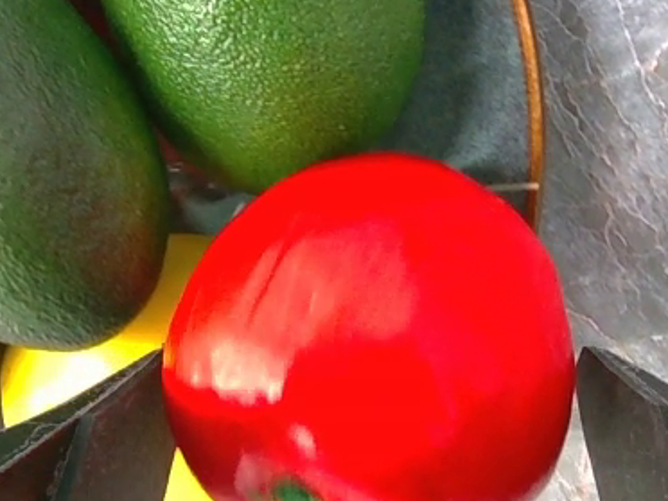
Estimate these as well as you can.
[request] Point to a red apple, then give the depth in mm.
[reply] column 376, row 365, 106 mm
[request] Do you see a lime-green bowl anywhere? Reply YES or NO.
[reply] NO
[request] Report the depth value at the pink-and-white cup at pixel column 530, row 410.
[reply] No pink-and-white cup in view
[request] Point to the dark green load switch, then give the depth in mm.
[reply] Not found
